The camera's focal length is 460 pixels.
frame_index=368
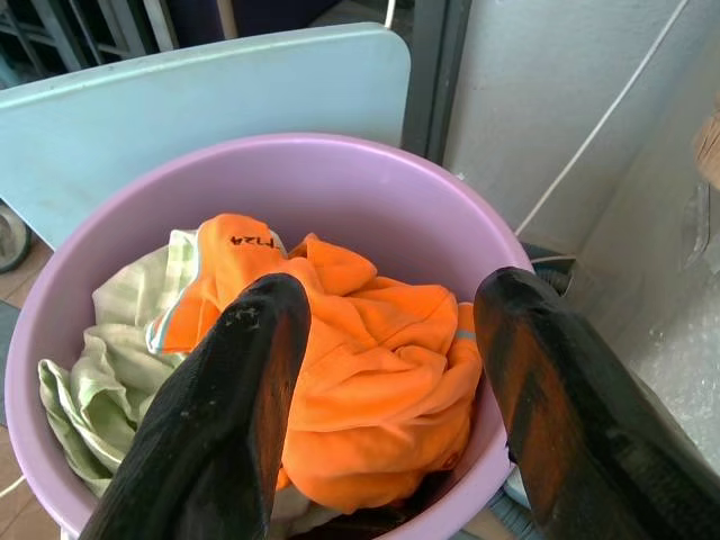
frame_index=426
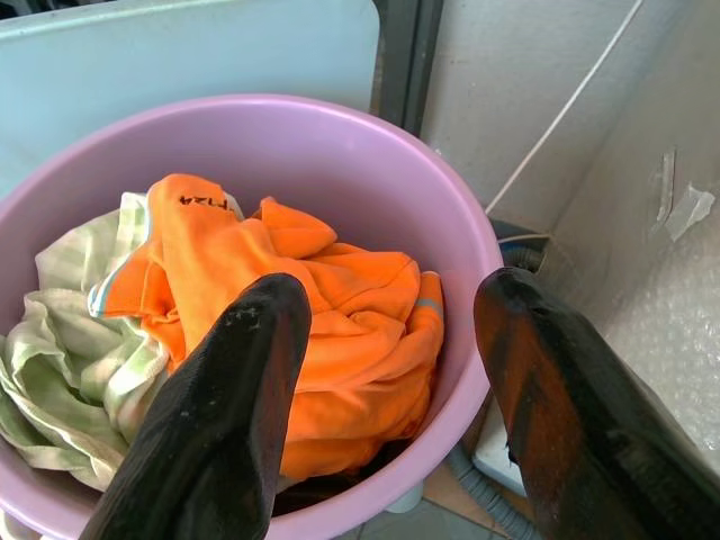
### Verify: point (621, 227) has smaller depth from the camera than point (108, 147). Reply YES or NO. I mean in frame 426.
NO

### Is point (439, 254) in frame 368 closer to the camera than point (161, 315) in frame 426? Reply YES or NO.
NO

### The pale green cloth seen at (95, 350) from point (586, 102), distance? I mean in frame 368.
79.1 centimeters

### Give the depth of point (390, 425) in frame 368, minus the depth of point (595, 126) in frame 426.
-51.7 centimeters

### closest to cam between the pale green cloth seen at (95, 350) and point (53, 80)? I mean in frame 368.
The pale green cloth seen at (95, 350)

